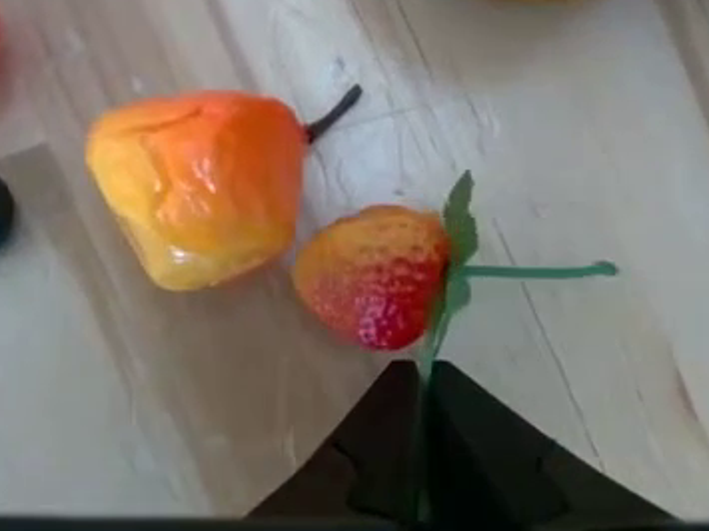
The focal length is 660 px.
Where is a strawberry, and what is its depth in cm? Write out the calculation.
Location: (370, 270)
Edges: (308, 244), (438, 295)
Size in pixels = √((438 - 308)² + (295 - 244)²) = 140 px
Real size ≈ 2.2 cm
Depth = focal length · real size / size in pixels = 660 · 2.2 / 140 = 10.4 cm
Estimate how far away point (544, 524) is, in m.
0.06
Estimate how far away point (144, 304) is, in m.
0.11
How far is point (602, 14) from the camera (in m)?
0.12
